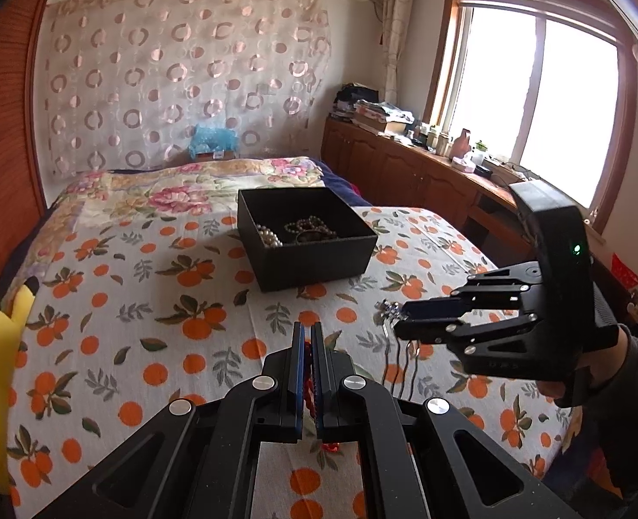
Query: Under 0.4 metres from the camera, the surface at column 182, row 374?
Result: yes
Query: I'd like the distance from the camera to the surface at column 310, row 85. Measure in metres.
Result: 1.87
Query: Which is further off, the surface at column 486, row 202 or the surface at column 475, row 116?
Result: surface at column 475, row 116
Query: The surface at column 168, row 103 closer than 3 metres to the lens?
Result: yes
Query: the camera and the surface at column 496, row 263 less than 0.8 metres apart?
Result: no
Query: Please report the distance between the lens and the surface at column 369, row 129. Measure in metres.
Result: 1.77
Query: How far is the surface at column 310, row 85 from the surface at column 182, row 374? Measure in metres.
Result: 2.27
